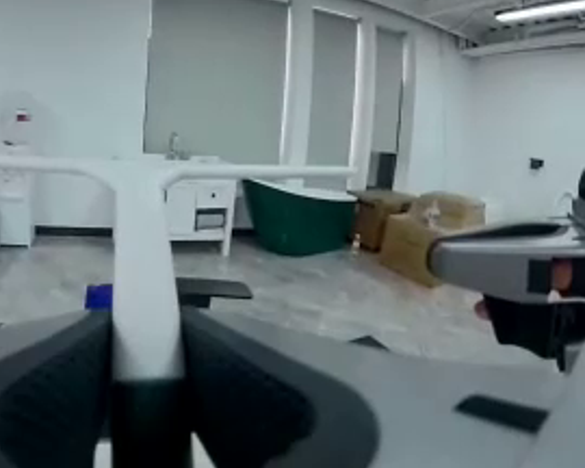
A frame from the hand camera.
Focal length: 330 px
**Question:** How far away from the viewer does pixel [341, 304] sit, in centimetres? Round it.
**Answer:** Approximately 241 cm

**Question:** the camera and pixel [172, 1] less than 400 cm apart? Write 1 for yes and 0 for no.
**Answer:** 1

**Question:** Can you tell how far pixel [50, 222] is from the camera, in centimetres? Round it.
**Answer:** Approximately 233 cm

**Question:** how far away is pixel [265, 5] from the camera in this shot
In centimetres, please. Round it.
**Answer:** Approximately 295 cm

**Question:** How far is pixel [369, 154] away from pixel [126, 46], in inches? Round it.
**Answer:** Approximately 120 in

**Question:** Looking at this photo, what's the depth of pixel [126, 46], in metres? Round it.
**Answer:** Approximately 2.23 m

